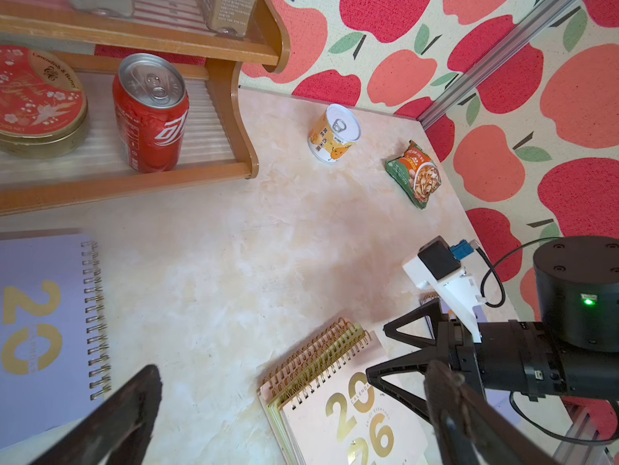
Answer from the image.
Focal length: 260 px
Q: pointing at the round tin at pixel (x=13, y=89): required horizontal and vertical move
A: Left 10.2 in and up 3.4 in
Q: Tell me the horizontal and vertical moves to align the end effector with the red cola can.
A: Left 4.8 in and up 3.3 in
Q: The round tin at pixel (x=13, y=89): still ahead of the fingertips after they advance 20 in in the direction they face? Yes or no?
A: No
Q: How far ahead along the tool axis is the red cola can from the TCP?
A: Approx. 7.5 in
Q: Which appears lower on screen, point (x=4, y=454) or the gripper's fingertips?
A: Point (x=4, y=454)
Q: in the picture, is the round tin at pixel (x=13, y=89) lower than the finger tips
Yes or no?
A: No
